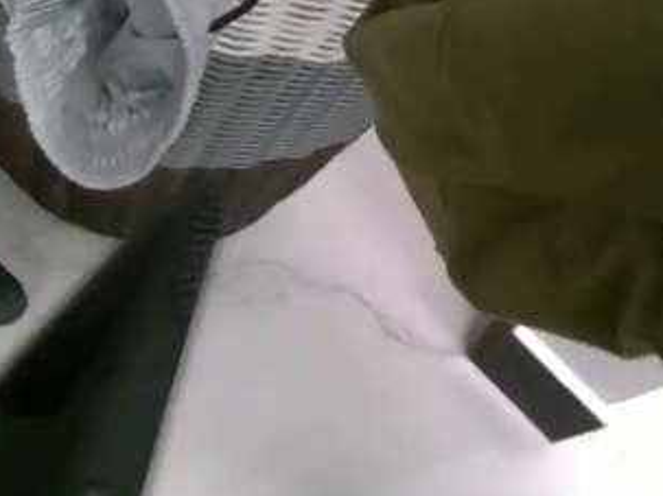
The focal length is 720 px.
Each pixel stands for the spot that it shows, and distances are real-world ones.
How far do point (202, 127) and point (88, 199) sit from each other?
0.187 m

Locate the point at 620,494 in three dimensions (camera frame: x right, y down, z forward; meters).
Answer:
(0.349, 0.299, 0.825)

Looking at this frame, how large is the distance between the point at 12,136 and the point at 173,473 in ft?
1.053

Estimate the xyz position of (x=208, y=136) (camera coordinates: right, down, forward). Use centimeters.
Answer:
(-9.0, -8.5, 55.3)

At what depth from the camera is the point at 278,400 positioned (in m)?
0.725

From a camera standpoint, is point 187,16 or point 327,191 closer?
point 187,16

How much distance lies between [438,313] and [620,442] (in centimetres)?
28.9

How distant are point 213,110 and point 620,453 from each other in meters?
0.655

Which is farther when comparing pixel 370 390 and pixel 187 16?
pixel 370 390

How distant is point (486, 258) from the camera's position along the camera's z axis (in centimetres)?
21.0

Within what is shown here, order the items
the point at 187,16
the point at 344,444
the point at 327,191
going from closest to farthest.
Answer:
1. the point at 187,16
2. the point at 344,444
3. the point at 327,191

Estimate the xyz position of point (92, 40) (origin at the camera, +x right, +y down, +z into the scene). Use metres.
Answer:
(-0.109, -0.097, 0.344)

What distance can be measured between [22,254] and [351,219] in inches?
13.37

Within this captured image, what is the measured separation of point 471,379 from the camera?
812 mm

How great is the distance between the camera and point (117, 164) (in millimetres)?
411

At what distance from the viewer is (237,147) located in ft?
1.874

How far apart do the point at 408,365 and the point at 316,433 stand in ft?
0.430

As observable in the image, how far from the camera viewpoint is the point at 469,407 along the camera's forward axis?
2.617 feet

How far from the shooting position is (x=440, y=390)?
79.4 centimetres

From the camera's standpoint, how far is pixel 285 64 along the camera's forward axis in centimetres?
47.6

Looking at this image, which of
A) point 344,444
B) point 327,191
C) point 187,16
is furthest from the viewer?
point 327,191

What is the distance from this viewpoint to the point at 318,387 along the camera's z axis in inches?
29.34
